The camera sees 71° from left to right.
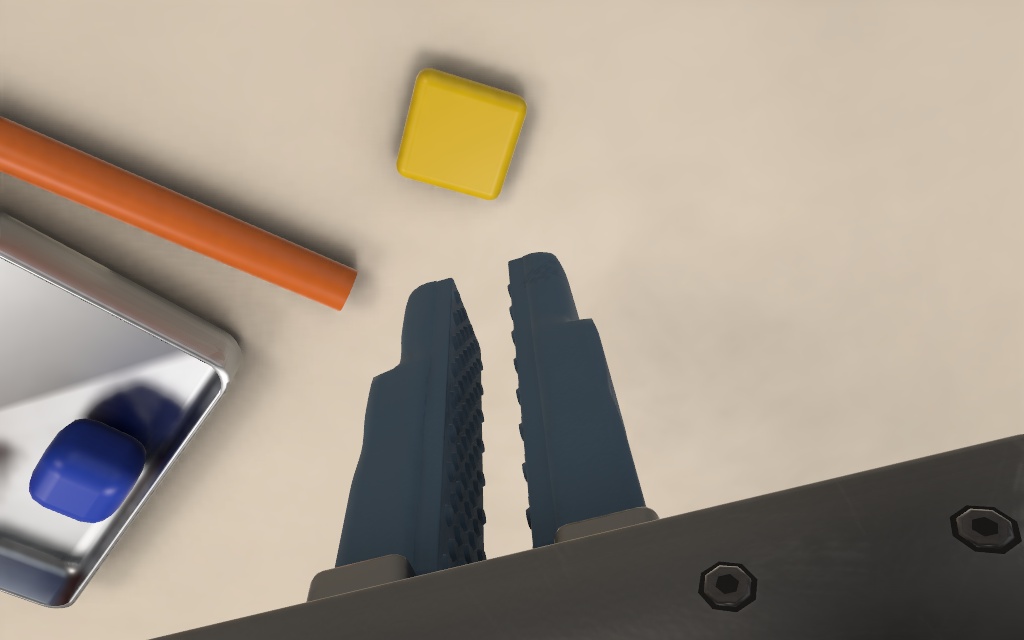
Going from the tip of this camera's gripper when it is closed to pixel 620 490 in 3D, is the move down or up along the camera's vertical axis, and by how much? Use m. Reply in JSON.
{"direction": "down", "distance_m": 0.024}

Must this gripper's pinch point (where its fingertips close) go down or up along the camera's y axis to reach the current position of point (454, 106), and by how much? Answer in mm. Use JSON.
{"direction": "up", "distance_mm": 63}

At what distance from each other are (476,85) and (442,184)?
0.03 m

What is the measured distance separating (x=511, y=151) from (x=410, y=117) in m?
0.03

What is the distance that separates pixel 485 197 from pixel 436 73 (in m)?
0.04

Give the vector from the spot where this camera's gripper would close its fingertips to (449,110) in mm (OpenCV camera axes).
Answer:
(-16, -62, 68)

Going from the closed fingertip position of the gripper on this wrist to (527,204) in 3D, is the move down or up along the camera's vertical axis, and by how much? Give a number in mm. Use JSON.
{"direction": "up", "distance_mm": 38}

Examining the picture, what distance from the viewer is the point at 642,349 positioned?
0.29 m

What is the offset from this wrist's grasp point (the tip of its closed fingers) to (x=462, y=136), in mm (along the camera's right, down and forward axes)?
(-12, -55, 73)

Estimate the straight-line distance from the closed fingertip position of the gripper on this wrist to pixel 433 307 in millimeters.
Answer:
19

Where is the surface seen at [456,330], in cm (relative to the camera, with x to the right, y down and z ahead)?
(-1.1, 0.2, 13.8)

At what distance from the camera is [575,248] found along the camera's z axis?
0.858 feet

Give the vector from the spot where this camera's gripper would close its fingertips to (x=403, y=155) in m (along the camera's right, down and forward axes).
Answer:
(-0.031, -0.050, 0.076)

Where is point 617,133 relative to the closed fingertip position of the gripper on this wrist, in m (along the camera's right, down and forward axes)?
(0.039, -0.059, 0.085)

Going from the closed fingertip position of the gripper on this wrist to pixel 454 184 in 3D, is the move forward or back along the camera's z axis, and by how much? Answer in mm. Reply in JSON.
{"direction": "forward", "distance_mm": 81}

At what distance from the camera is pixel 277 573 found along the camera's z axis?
13.80 inches

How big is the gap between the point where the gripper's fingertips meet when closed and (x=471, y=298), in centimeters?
11.7

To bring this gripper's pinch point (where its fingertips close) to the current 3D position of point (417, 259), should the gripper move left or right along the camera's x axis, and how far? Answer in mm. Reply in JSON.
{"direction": "left", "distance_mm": 31}

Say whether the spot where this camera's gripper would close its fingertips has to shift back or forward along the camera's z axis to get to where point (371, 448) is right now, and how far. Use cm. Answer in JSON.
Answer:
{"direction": "back", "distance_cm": 4.5}

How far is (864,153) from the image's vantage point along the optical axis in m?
0.25
